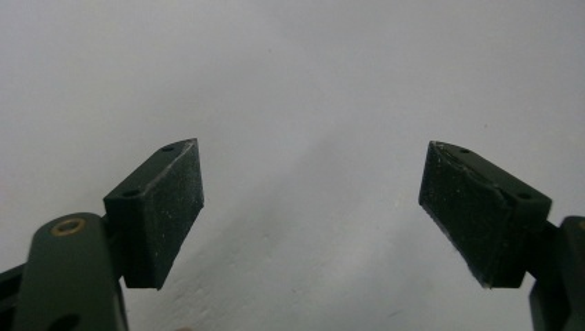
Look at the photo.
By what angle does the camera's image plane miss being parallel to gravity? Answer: Approx. 66 deg.
